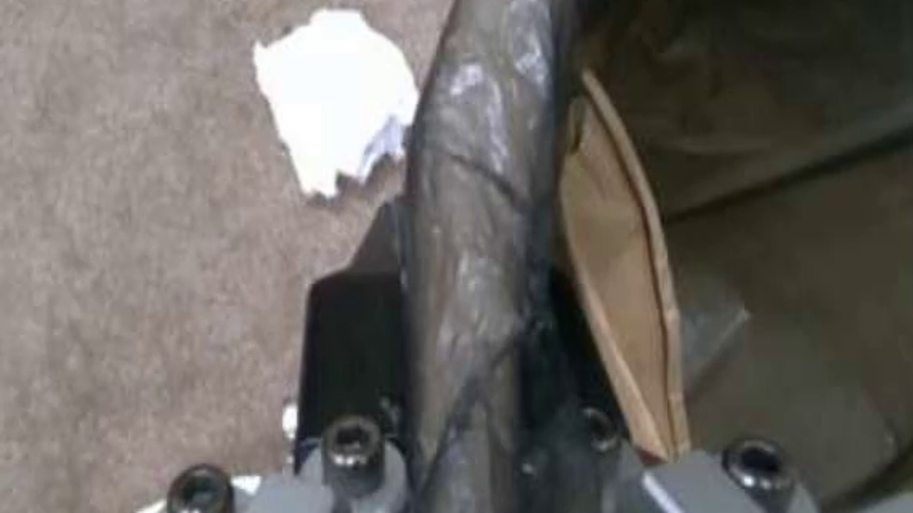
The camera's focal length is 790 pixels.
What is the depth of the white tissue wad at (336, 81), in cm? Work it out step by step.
Actual span ≈ 10.5 cm
Opposite edges: (310, 19), (372, 167)
Span in the image = sqrt((372 - 310)^2 + (167 - 19)^2) = 160 px
Distance from the camera = focal length * actual span / span in the image = 790 * 10.5 / 160 = 51.8 cm
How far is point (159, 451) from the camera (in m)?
0.439
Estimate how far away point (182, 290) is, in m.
0.476
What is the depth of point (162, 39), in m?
0.549
